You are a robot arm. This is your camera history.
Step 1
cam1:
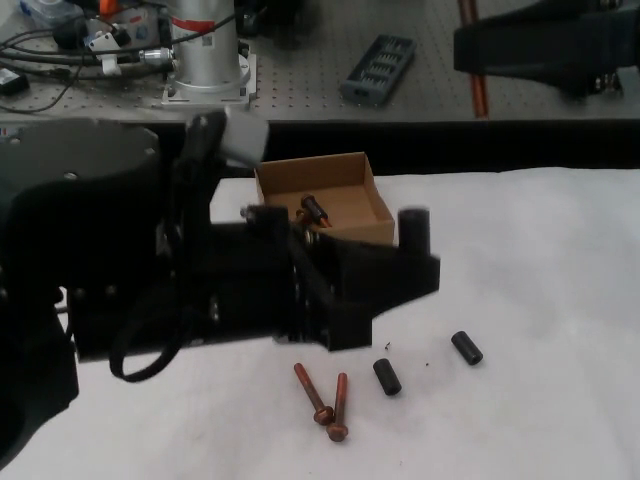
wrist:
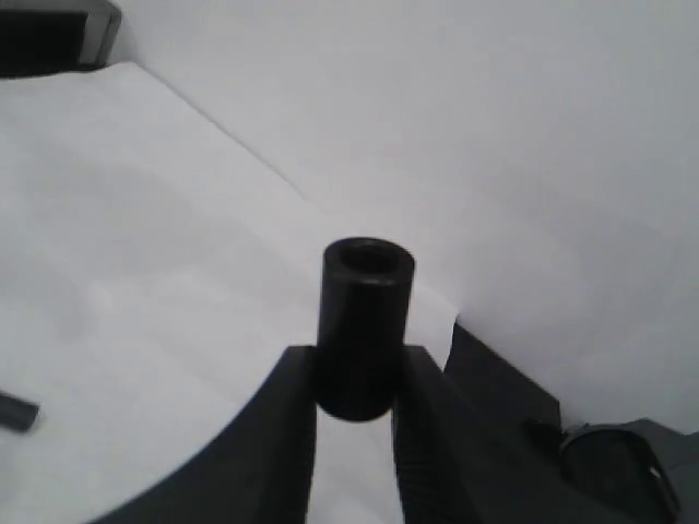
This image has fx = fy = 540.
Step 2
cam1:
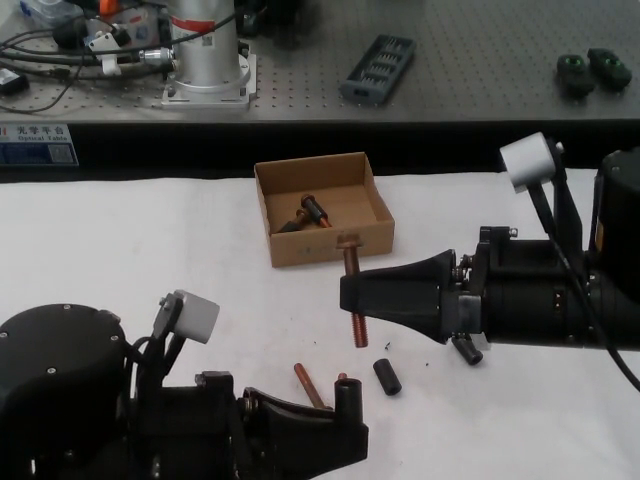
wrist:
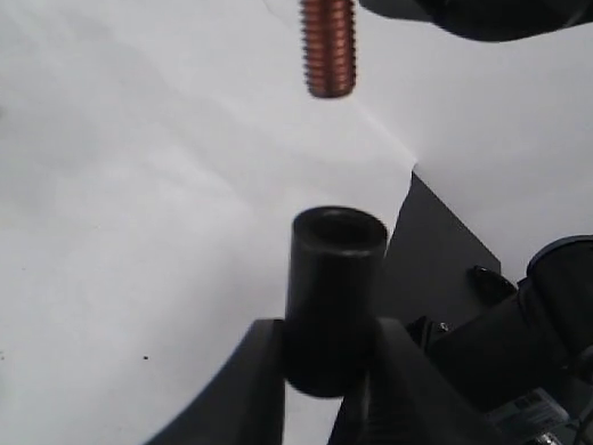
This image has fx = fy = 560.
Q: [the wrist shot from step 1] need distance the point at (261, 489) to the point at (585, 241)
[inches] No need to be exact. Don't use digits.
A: Twenty-two inches
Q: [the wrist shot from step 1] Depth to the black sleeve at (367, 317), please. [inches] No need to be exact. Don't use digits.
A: Four inches
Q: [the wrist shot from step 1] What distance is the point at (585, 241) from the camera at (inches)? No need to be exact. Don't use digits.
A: Twenty-two inches
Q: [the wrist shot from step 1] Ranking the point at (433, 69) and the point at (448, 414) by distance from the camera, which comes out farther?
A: The point at (433, 69)
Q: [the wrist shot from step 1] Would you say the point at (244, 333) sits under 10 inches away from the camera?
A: No
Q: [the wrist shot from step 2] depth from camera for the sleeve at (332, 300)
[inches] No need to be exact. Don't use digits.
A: Four inches
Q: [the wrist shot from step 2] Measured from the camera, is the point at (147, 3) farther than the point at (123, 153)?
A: Yes
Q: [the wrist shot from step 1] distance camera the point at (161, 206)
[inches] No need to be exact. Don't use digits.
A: Twenty-one inches
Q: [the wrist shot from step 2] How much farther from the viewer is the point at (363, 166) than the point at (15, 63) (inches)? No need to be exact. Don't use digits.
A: Ten inches
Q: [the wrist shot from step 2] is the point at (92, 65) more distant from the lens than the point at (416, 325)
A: No
